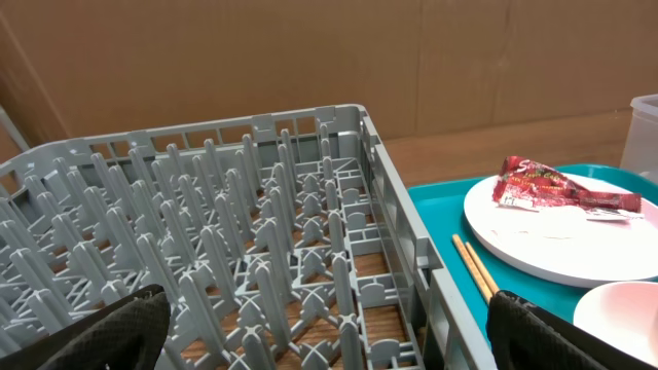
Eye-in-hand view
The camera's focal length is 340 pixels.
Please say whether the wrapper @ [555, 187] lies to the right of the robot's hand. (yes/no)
Yes
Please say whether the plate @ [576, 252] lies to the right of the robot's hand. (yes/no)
Yes
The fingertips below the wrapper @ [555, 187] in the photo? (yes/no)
Yes
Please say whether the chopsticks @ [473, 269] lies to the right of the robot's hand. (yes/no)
Yes
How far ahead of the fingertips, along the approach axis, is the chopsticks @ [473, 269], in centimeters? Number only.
17.5
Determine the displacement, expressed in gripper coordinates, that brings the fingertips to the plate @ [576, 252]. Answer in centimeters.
23.3 right, 12.2 down and 18.3 forward
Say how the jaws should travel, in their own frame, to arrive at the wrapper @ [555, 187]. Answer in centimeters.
25.7 right, 9.6 down and 26.8 forward
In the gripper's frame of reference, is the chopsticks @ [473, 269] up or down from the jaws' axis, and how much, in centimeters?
13.6 down
